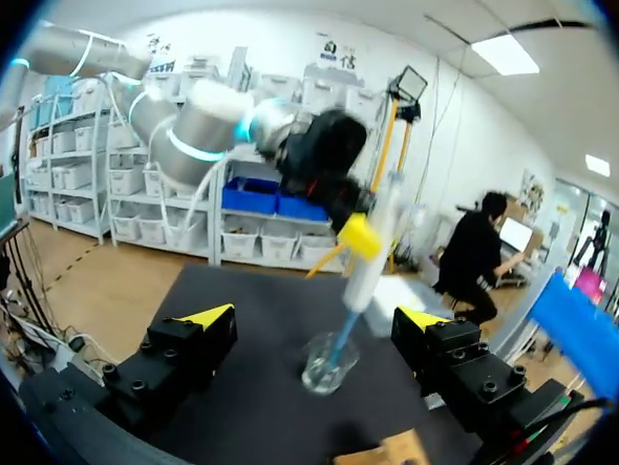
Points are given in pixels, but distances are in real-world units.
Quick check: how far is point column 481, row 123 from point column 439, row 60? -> 1.03 m
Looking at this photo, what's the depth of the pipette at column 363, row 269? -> 0.21 m
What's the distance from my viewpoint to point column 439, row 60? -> 1.71 m
